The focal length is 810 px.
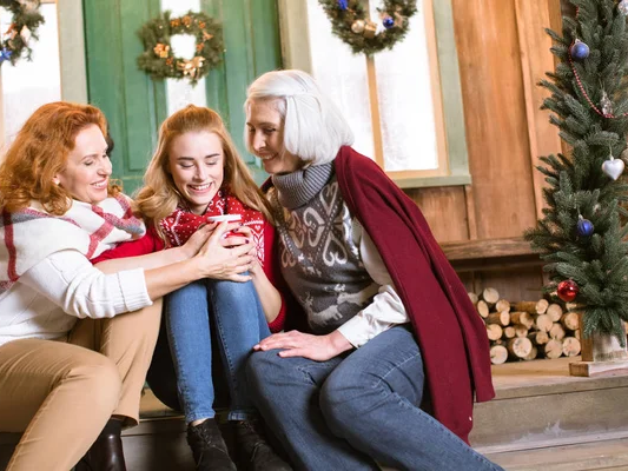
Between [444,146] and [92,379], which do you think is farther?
[444,146]

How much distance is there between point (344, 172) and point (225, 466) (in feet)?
2.68

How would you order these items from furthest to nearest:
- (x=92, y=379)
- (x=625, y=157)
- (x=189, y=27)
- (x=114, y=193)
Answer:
(x=189, y=27) → (x=625, y=157) → (x=114, y=193) → (x=92, y=379)

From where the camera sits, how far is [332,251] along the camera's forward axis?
2.21 meters

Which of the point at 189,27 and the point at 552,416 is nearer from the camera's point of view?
the point at 552,416

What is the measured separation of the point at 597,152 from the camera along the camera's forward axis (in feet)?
9.54

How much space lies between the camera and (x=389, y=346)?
2042 millimetres

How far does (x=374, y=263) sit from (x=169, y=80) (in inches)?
103

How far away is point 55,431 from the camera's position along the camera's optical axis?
183 cm

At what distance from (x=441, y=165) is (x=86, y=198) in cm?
268

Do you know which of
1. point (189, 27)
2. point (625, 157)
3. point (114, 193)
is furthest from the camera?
point (189, 27)

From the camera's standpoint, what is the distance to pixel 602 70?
9.53ft

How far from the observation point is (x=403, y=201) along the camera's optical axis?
2.14 m

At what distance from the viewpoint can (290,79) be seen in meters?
2.24

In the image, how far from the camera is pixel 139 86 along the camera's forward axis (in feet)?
14.3

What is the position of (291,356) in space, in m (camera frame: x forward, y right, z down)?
(2.09, -0.06, 0.31)

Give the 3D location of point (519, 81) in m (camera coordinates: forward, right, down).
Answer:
(4.54, 1.16, -0.87)

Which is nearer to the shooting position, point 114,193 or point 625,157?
point 114,193

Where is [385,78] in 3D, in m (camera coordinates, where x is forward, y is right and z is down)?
(4.51, 0.40, -0.88)

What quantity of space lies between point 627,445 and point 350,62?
8.70 ft

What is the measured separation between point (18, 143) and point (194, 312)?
0.67 meters

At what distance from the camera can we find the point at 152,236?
2.42m

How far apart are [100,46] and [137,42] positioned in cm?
19
